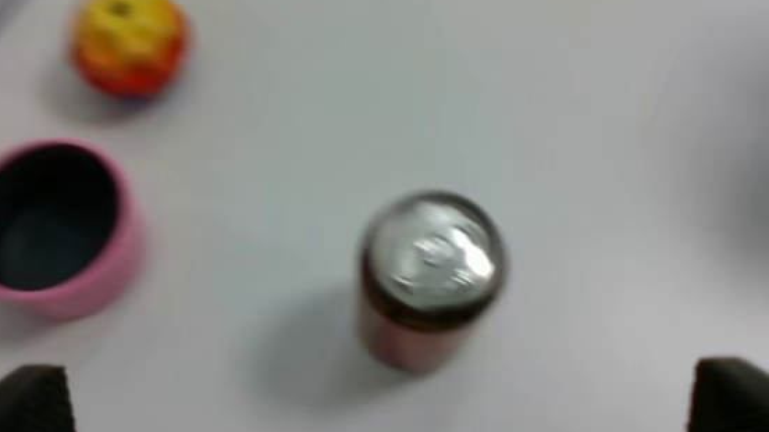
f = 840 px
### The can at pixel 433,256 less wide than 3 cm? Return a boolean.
false

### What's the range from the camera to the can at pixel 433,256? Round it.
roughly 35 cm

